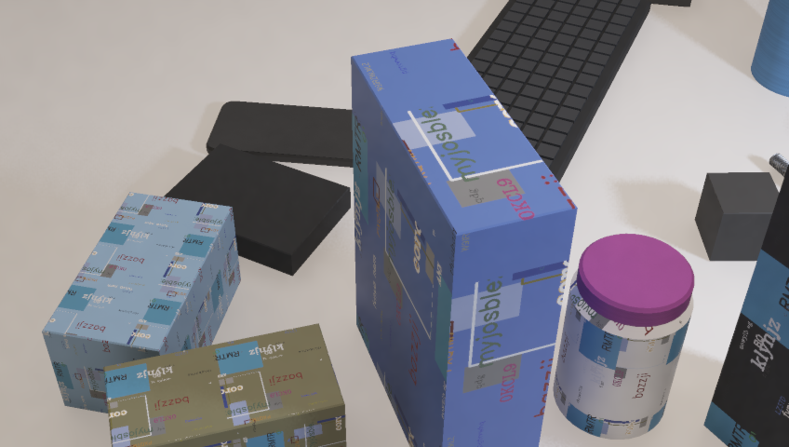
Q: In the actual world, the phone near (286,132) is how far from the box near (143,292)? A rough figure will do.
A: approx. 27 cm
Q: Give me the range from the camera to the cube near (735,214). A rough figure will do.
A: approx. 74 cm
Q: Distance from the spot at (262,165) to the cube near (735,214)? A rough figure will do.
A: approx. 36 cm
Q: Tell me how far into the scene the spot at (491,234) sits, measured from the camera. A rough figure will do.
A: approx. 48 cm
